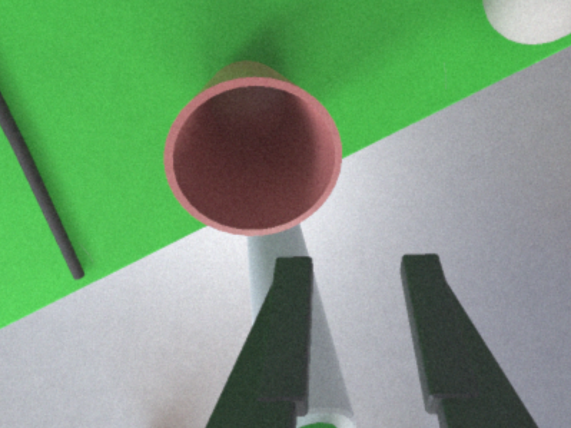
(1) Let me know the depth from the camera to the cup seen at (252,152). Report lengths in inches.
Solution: About 8.3 inches
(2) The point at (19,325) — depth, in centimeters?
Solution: About 119.6 centimeters
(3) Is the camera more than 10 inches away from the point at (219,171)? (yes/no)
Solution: No
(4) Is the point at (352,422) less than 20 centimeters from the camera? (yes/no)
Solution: No
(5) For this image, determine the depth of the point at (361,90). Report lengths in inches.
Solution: About 8.6 inches
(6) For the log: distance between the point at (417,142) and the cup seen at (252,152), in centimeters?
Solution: About 92.8 centimeters
